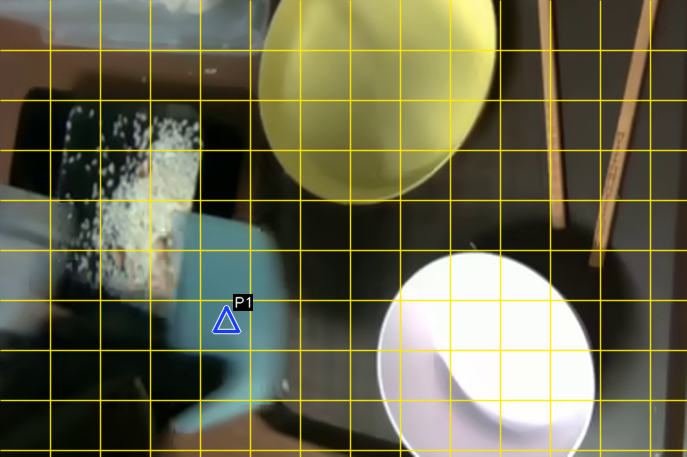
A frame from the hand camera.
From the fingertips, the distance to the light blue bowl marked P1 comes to 8.1 inches.
